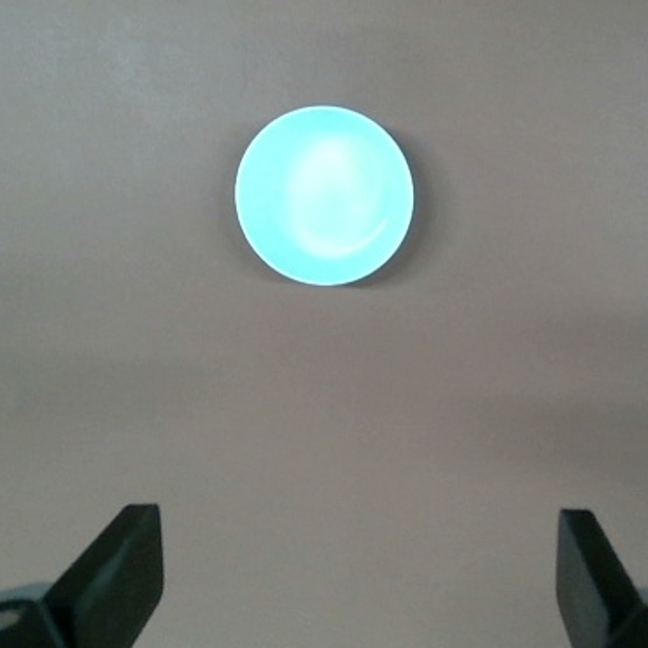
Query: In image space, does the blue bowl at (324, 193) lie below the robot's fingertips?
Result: No.
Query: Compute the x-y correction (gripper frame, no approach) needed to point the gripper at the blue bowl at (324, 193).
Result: You'd move 4.8cm to the left and 8.2cm up.
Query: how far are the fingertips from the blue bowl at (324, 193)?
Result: The blue bowl at (324, 193) is 35.4cm away.
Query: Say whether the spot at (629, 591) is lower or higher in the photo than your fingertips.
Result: In the photo, the spot at (629, 591) appears lower than the fingertips.
